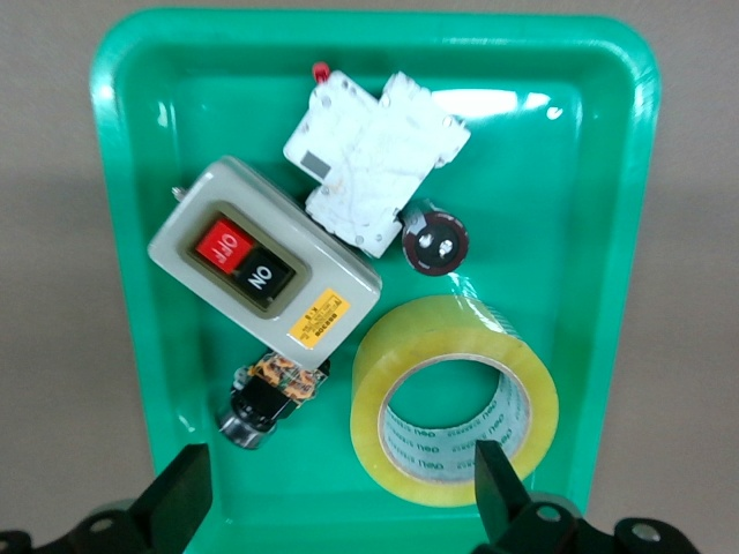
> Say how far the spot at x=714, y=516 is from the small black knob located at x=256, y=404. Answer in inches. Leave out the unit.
13.4
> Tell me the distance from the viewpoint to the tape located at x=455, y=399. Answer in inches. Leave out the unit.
11.3
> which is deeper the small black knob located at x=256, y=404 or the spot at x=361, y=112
small black knob located at x=256, y=404
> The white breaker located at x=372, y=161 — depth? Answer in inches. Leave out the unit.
8.1
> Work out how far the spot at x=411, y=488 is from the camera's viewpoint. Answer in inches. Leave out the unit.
9.8
